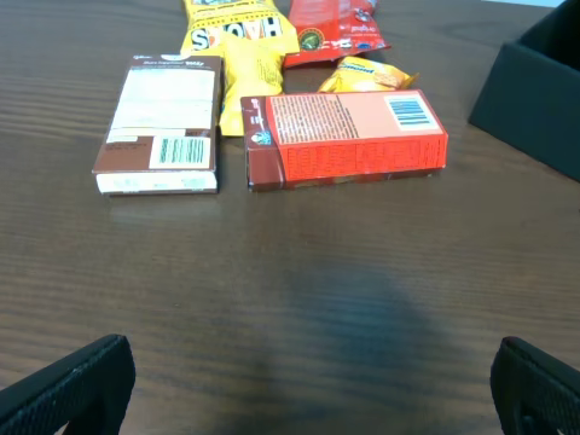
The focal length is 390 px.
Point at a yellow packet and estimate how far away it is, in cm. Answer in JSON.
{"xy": [249, 18], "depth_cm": 38.2}
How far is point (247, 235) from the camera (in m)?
0.257
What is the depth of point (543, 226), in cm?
28.2
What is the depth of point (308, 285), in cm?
23.8
